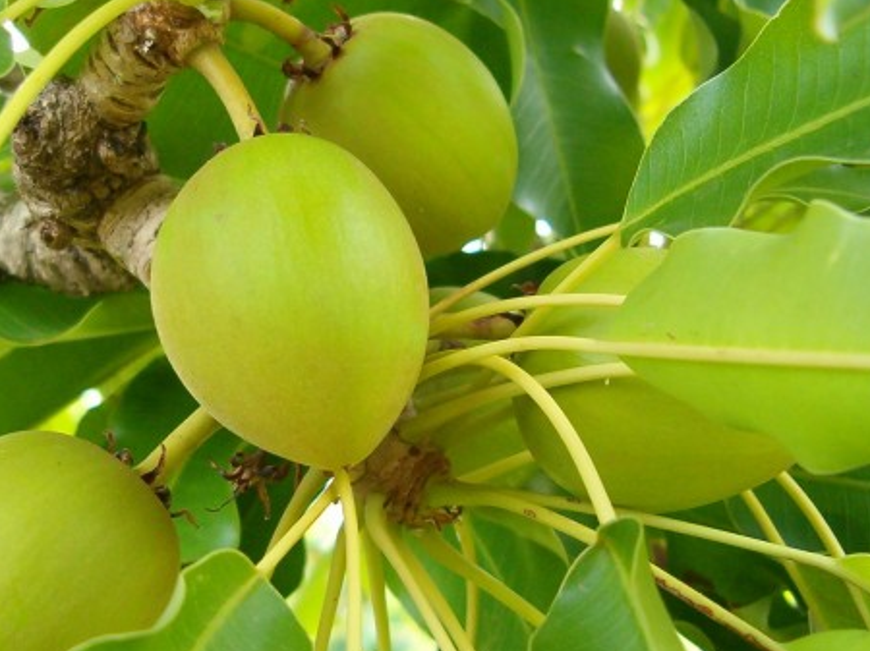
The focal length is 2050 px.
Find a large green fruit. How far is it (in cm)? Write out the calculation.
Pixel: (292, 300)
Edge pixels: (246, 141), (343, 466)
Size in the image = √((343 - 246)² + (466 - 141)²) = 339 px
Real size ≈ 5.3 cm
Depth = focal length · real size / size in the image = 2050 · 5.3 / 339 = 32.1 cm
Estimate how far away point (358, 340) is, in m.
0.32
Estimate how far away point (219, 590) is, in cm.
31.6
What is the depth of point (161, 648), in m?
0.31
